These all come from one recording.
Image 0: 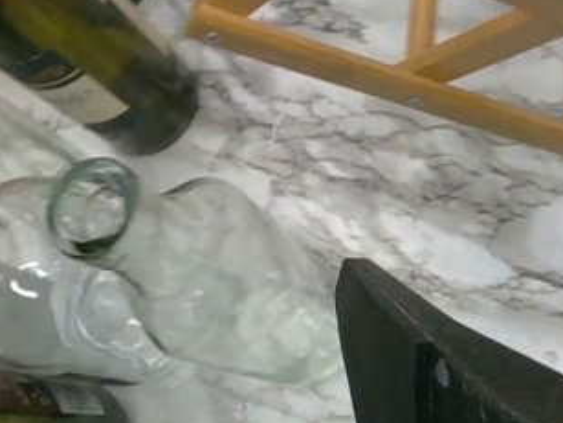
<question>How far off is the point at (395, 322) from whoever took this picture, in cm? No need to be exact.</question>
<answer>11</answer>
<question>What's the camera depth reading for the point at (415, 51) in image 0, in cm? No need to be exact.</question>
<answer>38</answer>
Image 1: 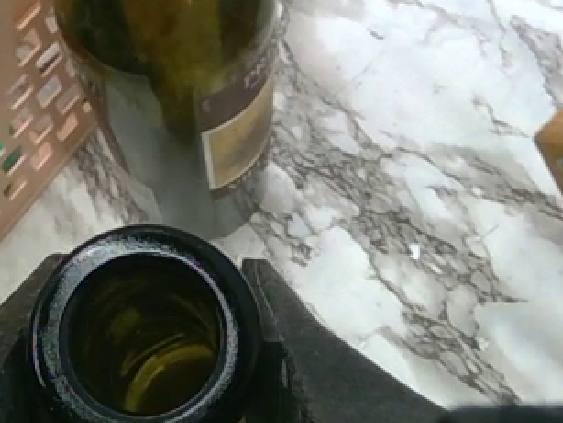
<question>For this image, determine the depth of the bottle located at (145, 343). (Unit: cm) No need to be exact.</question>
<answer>12</answer>
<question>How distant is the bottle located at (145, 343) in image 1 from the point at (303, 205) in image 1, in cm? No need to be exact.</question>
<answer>31</answer>
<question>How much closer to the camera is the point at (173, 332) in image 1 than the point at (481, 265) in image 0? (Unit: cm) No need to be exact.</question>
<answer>32</answer>
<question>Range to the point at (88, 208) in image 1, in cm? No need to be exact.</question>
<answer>42</answer>
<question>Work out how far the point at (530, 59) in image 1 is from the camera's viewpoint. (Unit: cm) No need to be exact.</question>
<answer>46</answer>
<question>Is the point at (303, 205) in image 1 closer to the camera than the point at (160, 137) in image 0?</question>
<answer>Yes.</answer>
